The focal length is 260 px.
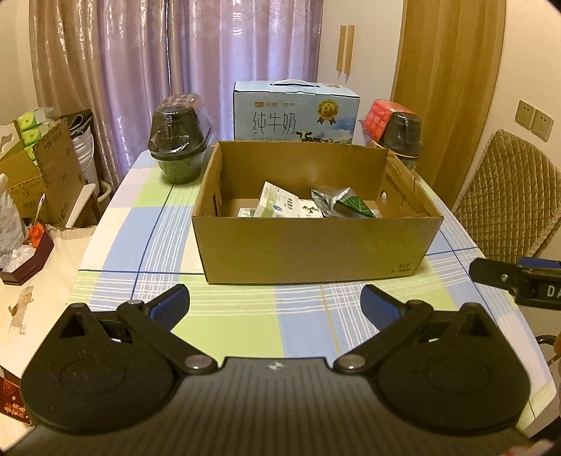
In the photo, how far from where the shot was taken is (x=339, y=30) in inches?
37.08

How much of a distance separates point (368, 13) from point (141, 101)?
124.6 cm

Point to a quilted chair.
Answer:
(508, 196)

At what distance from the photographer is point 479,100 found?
0.707 metres

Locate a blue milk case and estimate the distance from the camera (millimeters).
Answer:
[296, 112], 525 millimeters

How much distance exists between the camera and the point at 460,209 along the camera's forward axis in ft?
3.010

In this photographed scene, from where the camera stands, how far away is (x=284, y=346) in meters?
0.311

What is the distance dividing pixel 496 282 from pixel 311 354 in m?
0.237

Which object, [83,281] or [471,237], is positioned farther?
[471,237]

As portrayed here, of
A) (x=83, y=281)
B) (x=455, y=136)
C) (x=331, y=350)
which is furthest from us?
(x=455, y=136)

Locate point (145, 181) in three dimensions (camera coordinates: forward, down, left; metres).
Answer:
(0.576, -0.103, 0.320)

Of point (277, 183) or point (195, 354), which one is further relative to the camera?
point (277, 183)

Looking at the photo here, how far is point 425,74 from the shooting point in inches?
25.12

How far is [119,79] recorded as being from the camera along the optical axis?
1.109 metres

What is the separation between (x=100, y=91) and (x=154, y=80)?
331mm

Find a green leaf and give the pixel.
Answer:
(342, 203)

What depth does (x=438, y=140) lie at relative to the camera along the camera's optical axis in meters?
0.806

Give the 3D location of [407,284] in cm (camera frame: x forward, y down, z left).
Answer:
(38.8, 10.1, -21.6)

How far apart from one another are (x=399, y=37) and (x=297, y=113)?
0.451 m

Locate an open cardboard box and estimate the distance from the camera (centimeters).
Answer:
[309, 253], 33.9 centimeters

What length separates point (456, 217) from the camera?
3.073ft
